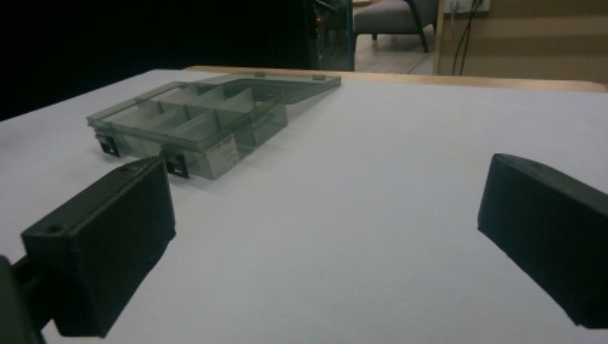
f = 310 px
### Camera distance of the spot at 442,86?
About 15.8 inches.

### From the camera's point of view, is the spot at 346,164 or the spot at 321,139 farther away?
The spot at 321,139.

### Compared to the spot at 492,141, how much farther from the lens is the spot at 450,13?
About 42.7 inches.

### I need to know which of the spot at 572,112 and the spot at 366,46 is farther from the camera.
The spot at 366,46.

